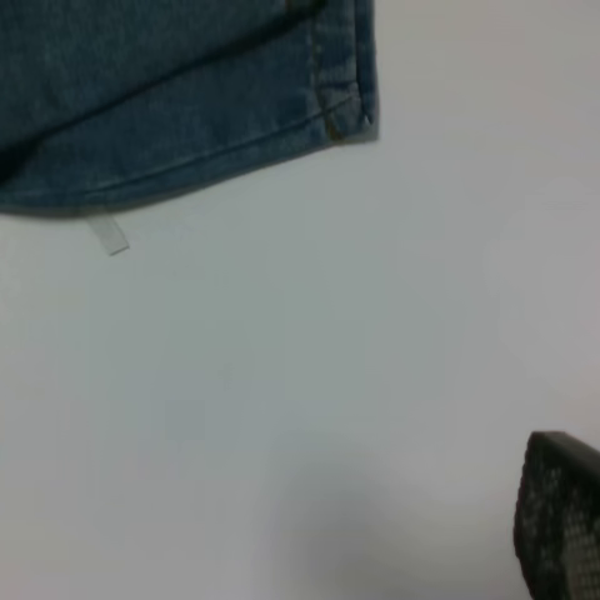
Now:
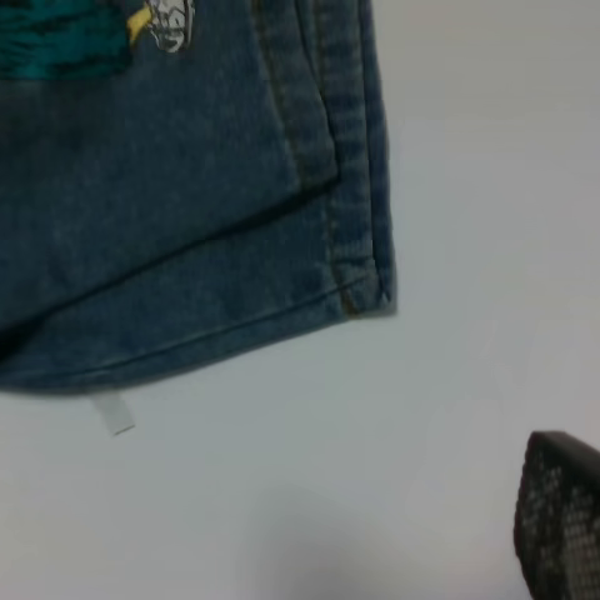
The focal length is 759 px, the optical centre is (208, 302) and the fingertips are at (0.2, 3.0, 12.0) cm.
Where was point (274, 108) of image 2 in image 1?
out of view
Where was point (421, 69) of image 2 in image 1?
out of view
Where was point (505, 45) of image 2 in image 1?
out of view
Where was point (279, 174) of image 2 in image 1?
out of view
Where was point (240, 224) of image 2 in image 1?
[227, 48]
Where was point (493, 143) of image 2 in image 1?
out of view
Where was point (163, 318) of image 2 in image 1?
[153, 142]
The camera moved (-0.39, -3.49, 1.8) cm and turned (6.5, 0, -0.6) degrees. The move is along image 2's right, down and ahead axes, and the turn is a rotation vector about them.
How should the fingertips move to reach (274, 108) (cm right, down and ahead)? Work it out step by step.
Match in image 1: out of view, so can't triangulate
Depth by eye ≈ 29.0 cm
Right of the camera = (x - centre x) · depth / focal length = (274 - 208) · 29.0 / 759 = 2.5 cm
Down from the camera = (y - centre y) · depth / focal length = (108 - 302) · 29.0 / 759 = -7.4 cm
Offset = (right, down, depth) - fingertips = (2.5, -7.4, 29.0) - (0.2, 3.0, 12.0) = (2.3, -10.4, 17.0) cm
Is that point where the fingertips would close? no
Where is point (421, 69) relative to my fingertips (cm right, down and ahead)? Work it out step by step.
Match in image 1: out of view, so can't triangulate
Depth by eye ≈ 30.6 cm
Right of the camera = (x - centre x) · depth / focal length = (421 - 208) · 30.6 / 759 = 8.6 cm
Down from the camera = (y - centre y) · depth / focal length = (69 - 302) · 30.6 / 759 = -9.4 cm
Offset = (right, down, depth) - fingertips = (8.6, -9.4, 30.6) - (0.2, 3.0, 12.0) = (8.4, -12.4, 18.6) cm
Is that point where the fingertips would close? no
